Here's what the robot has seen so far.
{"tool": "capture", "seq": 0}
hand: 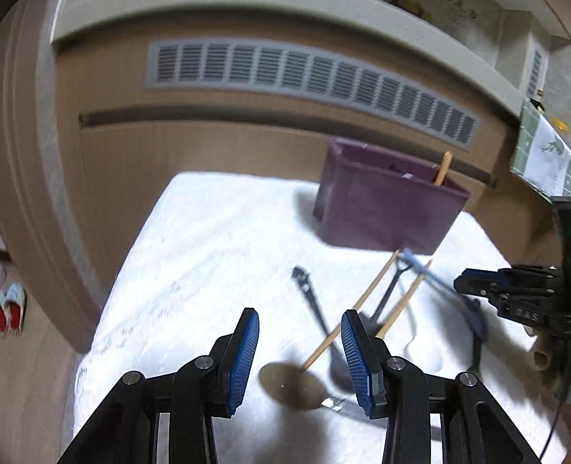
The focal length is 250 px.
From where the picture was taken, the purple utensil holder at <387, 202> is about 10 inches away.
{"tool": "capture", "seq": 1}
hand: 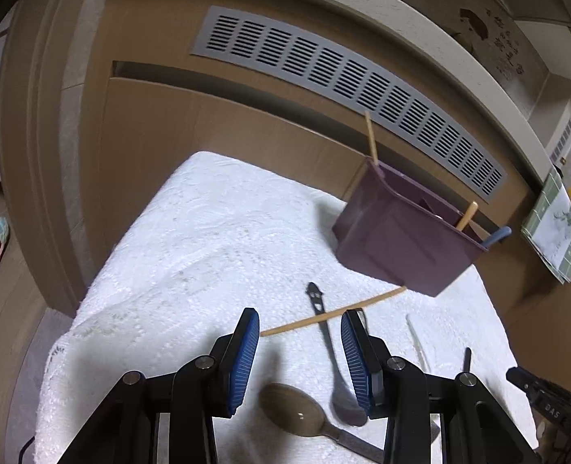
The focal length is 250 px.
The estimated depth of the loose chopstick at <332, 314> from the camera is 8 inches.
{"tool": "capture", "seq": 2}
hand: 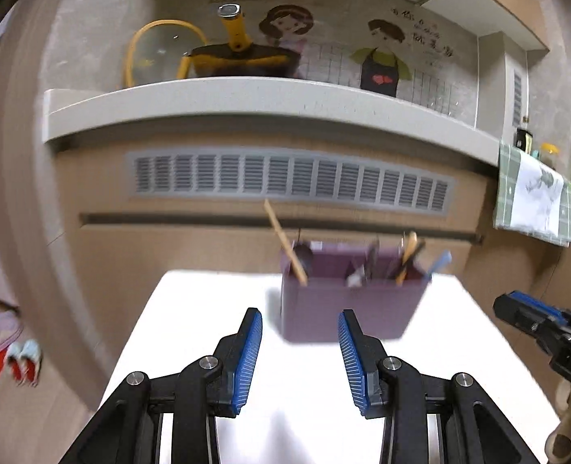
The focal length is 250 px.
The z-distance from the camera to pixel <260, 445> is 7 inches.
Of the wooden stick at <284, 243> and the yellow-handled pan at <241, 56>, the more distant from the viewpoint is the yellow-handled pan.
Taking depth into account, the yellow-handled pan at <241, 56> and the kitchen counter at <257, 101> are 11 inches apart.
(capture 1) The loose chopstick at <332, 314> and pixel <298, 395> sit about 3 inches from each other.
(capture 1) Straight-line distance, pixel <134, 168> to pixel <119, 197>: 3 inches.
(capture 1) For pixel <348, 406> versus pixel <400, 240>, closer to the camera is pixel <348, 406>.
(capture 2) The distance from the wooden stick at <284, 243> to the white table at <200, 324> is 6 inches.
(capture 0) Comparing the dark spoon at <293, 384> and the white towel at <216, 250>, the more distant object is the white towel.
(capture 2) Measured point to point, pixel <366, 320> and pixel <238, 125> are 13 inches apart.
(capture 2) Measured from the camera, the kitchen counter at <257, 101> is 12 inches away.
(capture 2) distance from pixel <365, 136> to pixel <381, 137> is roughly 1 inch
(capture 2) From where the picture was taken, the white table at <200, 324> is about 12 inches away.
